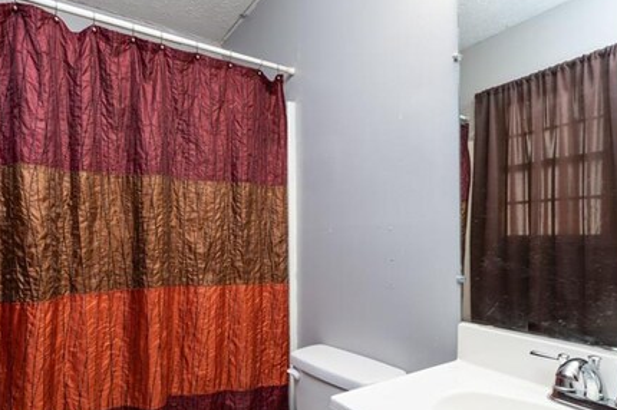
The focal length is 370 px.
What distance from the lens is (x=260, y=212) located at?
159 centimetres

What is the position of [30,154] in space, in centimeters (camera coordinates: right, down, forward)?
(-89, -16, 109)

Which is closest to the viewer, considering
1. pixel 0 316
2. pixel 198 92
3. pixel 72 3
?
pixel 0 316

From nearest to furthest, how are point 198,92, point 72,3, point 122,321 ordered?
point 122,321 < point 198,92 < point 72,3

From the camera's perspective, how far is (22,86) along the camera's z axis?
1101mm

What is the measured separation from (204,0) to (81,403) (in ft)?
6.40

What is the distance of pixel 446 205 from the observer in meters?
1.11

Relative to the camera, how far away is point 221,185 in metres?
1.51

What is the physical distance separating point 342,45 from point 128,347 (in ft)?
4.60

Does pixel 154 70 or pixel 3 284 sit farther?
pixel 154 70

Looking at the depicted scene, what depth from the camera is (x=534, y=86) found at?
99 centimetres

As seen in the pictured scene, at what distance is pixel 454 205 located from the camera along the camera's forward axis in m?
1.09

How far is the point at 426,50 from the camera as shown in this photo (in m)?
1.19

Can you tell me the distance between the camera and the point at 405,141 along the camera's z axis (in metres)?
1.22

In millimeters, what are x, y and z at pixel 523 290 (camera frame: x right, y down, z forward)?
(529, 219, 974)

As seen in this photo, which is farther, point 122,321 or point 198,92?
point 198,92

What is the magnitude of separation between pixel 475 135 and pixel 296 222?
2.77 feet

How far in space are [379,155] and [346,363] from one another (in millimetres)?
722

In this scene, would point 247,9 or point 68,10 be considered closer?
point 68,10

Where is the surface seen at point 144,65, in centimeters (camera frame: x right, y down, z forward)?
(-63, -53, 137)

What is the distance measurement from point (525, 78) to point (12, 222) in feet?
4.99

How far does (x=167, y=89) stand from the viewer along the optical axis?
141cm

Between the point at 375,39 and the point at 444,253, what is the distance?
2.51 feet
